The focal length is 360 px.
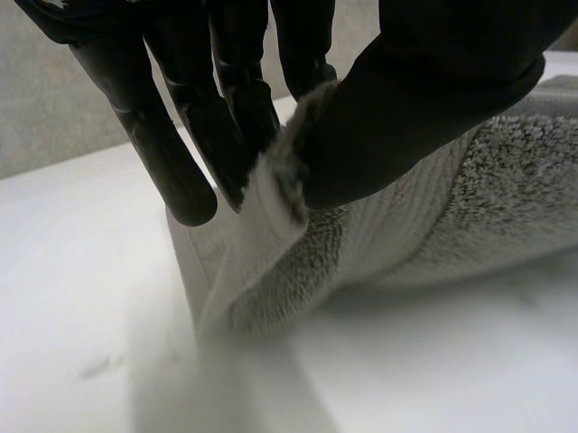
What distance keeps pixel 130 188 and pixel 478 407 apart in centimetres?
46.9

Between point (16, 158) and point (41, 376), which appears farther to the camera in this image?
point (16, 158)

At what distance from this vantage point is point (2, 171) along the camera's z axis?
0.64 meters

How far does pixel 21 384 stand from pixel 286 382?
0.18 metres

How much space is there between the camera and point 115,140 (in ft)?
2.29

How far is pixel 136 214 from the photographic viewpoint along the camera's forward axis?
424 millimetres

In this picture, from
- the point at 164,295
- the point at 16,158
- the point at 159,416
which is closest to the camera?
the point at 159,416

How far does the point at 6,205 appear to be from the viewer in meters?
0.53

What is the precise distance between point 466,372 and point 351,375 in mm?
64

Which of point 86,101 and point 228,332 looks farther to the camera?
point 86,101

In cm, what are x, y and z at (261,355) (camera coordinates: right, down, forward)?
(-1.8, 8.7, 22.6)

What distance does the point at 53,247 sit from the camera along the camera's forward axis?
38.8 centimetres

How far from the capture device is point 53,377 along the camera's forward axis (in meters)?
0.23

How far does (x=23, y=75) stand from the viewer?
595 mm

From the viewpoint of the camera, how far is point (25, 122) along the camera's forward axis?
623mm

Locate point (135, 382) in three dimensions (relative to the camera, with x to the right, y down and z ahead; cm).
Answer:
(-9.7, 10.3, 22.2)

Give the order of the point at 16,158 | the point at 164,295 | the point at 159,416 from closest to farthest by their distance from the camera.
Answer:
the point at 159,416, the point at 164,295, the point at 16,158

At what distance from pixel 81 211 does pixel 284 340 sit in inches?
14.10

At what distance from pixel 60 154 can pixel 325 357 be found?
674 mm

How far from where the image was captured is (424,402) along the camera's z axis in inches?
7.38

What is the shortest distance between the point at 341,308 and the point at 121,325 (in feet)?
0.55

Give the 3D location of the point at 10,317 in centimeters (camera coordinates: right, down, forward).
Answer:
(-23.7, 8.4, 29.8)
